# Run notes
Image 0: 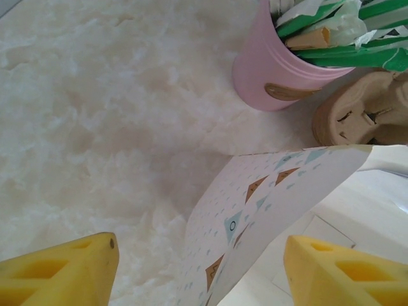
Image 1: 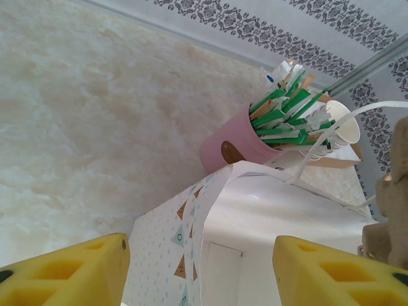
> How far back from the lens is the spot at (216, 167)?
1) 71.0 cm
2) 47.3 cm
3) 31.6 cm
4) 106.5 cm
2) 47.3 cm
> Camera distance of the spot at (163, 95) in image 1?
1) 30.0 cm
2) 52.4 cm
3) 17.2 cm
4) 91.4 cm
2) 52.4 cm
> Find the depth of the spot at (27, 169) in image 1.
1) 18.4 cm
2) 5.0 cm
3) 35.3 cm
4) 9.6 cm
3) 35.3 cm
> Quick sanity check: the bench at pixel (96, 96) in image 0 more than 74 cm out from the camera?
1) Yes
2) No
2) No
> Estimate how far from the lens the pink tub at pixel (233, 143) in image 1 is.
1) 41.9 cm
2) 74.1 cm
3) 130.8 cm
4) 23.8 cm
1) 41.9 cm
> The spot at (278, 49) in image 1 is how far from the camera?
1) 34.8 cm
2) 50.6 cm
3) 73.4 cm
3) 73.4 cm
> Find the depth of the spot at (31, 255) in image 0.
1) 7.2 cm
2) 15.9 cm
1) 7.2 cm
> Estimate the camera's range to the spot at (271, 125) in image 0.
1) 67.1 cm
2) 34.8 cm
2) 34.8 cm
